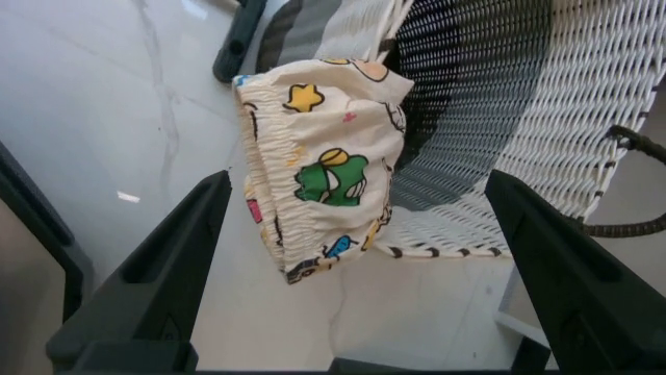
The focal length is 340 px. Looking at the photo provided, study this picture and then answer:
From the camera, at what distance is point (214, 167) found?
2.291 ft
